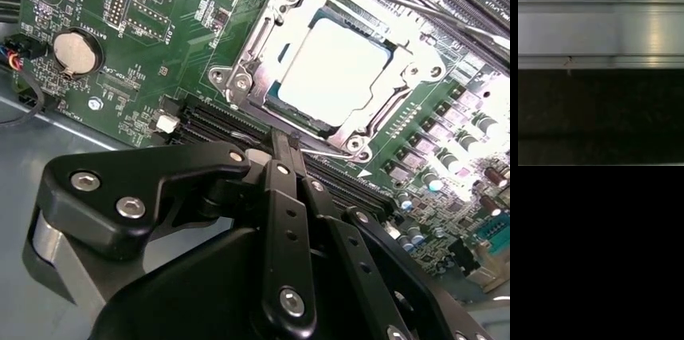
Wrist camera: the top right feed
Prompt: Kindly provide the distance between the spot at pixel (549, 21) and the spot at pixel (551, 49). [centimetres] A rough figure will do. Number only.
Response: 2

Prompt: Guess how far the spot at pixel (549, 21) is from the lens. [centimetres] A rough figure will do. Number only.
Response: 20

Prompt: The spot at pixel (575, 60) from the spot at pixel (592, 36), distance? [centimetres] A rough figure will do. Number only.
Response: 2

Prompt: Is the spot at pixel (581, 53) out past 10 centimeters from the camera? Yes or no?
Response: Yes.

Prompt: Estimate the true distance between the spot at pixel (658, 49) and the spot at pixel (581, 53). [centimetres] A rough figure will do. Number only.
Response: 6

Prompt: If I'm looking through this camera, how far away is the spot at pixel (579, 33)? [centimetres] A rough figure will do. Number only.
Response: 21

